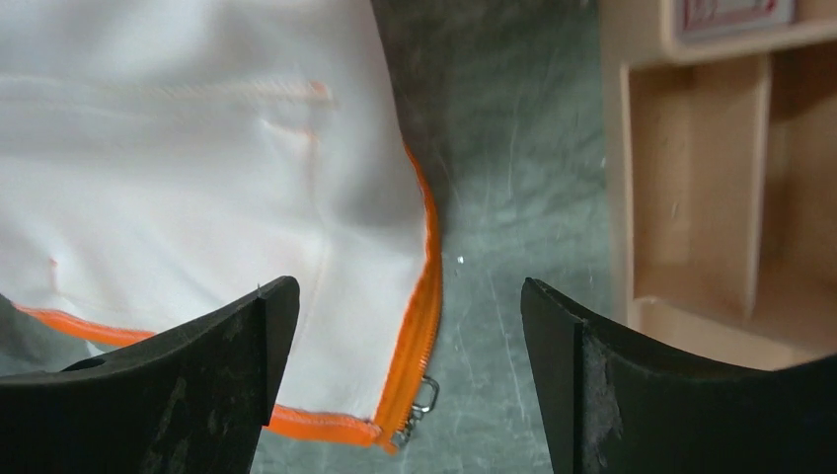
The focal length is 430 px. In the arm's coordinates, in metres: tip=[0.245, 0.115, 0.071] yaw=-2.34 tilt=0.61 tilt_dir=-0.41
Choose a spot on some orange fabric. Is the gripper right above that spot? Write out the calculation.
Orange fabric: at (294, 424)
Going straight down, the gripper lands at: (447, 233)
Offset right in the picture ≈ -0.081 m
Offset up in the picture ≈ -0.110 m
Picture right, in the arm's axes = (cos(yaw), sin(yaw)) = (cos(-2.34), sin(-2.34)) = (-0.696, -0.718)
Picture up, in the arm's axes = (-sin(yaw), cos(yaw)) = (0.718, -0.696)
Move = offset right × picture right + offset up × picture up = -0.081 × (-0.696, -0.718) + (-0.110) × (0.718, -0.696) = (-0.023, 0.135) m
Goal = tip + move = (0.245, 0.115) + (-0.023, 0.135) = (0.222, 0.250) m
Length of the move = √((-0.023)² + 0.135²) = 0.137 m
Lined up (within 0.02 m)? 0.137 ≥ 0.02, so no
